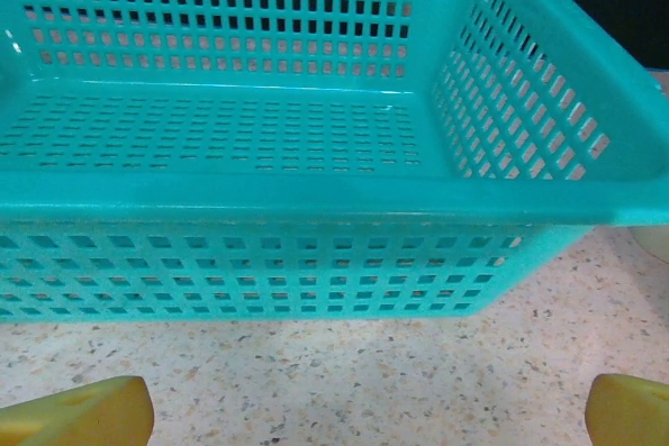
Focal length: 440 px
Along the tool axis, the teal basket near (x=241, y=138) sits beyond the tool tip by 8.2 in.
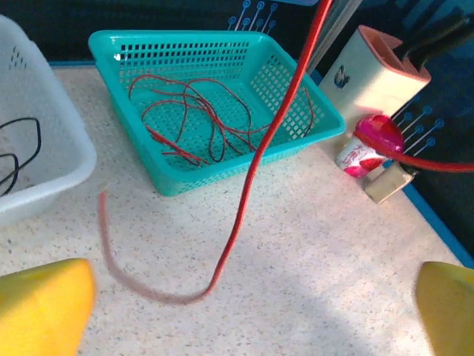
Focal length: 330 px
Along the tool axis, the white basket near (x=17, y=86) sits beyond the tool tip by 12.6 in.
